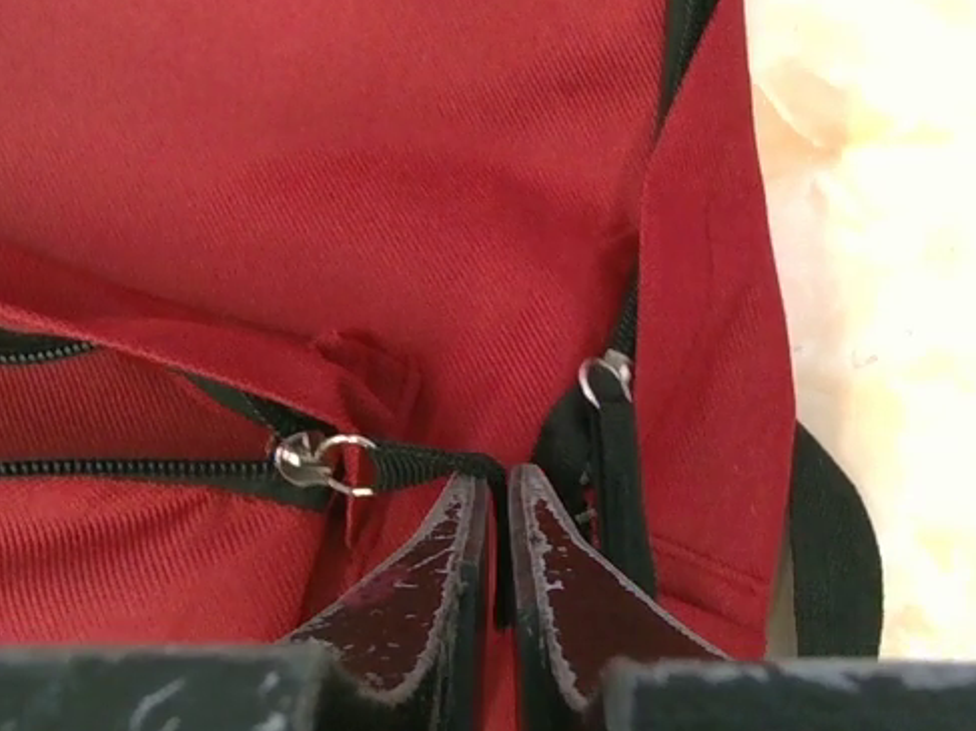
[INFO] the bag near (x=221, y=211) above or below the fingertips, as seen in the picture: above
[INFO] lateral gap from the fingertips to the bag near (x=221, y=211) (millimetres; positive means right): -60
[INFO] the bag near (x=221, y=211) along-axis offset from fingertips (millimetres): 62
